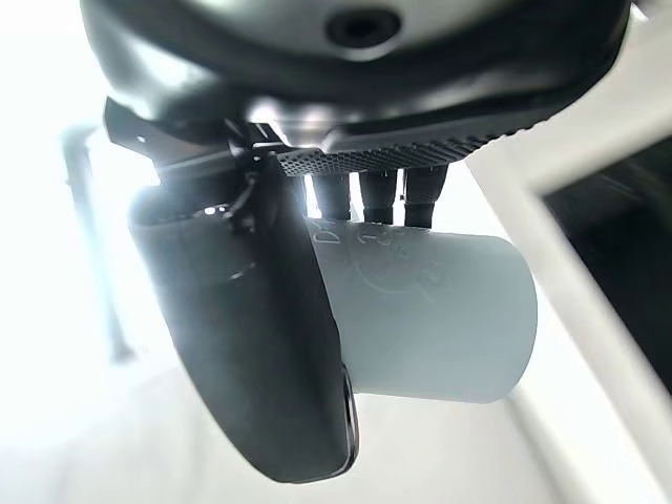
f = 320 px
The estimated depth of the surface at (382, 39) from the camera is 43 mm.
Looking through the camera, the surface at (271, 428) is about 78 mm away.
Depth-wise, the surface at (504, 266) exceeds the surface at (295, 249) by 52 mm.
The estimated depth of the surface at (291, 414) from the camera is 78 mm.
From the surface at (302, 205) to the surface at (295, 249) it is 52 mm.
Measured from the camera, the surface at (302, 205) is 118 mm away.
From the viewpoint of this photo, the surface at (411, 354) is 105 mm away.
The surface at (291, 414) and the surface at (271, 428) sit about 6 mm from each other.
